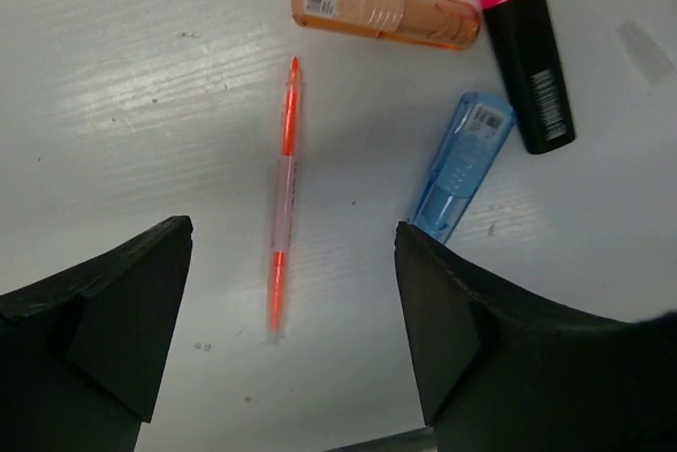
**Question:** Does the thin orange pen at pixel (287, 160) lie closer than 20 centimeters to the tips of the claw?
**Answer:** Yes

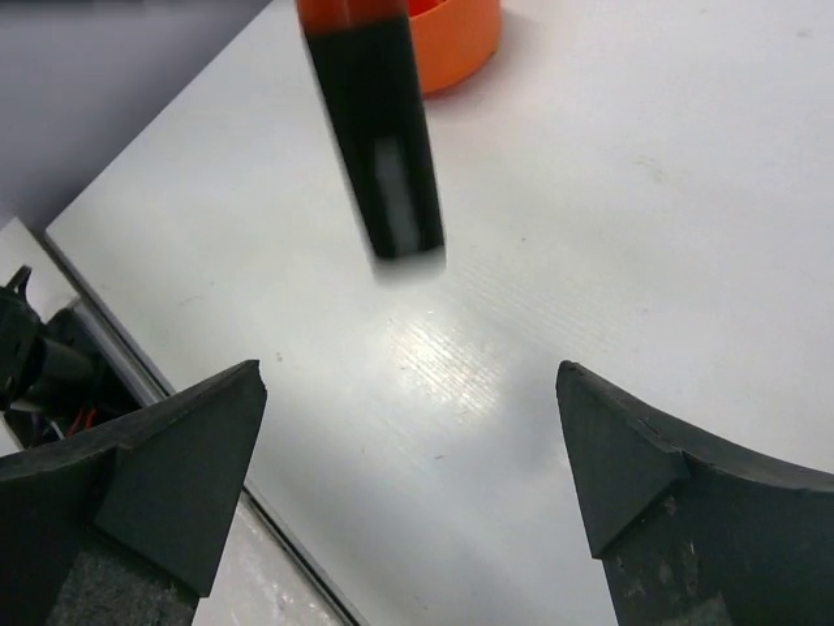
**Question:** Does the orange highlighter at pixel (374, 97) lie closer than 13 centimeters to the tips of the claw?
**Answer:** Yes

